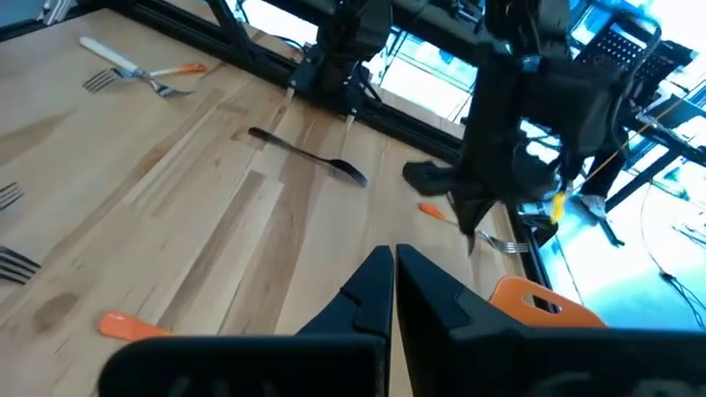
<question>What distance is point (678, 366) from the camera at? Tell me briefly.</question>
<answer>Roughly 0.035 metres from the viewpoint.</answer>
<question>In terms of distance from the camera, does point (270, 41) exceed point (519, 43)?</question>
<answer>yep</answer>
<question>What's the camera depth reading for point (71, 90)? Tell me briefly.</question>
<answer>Around 0.405 metres.</answer>
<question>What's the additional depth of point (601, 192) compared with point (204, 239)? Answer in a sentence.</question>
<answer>It's 2.644 metres deeper.</answer>
